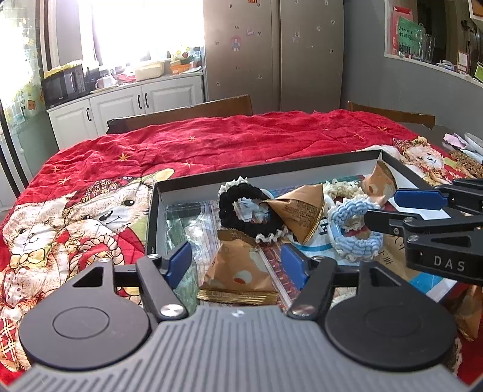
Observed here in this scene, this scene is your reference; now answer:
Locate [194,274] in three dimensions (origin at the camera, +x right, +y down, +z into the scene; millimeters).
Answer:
(-36, 68, 173)

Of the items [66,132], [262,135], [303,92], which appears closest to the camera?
[262,135]

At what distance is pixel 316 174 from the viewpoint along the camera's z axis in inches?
10.66

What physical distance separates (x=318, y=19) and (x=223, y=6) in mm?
600

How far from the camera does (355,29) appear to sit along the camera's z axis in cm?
104.8

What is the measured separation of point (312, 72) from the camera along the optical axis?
48.73 inches

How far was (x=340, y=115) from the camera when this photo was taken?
52.3 centimetres

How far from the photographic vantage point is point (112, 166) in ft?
1.123

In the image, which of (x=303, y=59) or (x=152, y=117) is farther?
(x=303, y=59)

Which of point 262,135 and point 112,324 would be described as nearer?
point 112,324

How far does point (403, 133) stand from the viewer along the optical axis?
17.42 inches

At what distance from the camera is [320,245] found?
0.195m

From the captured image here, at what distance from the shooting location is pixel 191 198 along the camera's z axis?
243mm

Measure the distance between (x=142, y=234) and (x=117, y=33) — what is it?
219.2cm

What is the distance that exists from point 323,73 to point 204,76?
75.9cm

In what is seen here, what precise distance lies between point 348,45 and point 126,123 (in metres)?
1.474

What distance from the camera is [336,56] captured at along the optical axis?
46.93 inches

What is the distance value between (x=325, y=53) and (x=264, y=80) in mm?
470

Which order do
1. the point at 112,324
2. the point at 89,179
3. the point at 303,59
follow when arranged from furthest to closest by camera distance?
the point at 303,59 → the point at 89,179 → the point at 112,324

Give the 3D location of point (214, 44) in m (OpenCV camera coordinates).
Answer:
(-0.137, -0.825, 1.061)

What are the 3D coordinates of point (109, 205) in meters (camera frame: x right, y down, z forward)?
(-0.169, 0.018, 0.259)

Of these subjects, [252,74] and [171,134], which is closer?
[171,134]

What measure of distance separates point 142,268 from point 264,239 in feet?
0.402
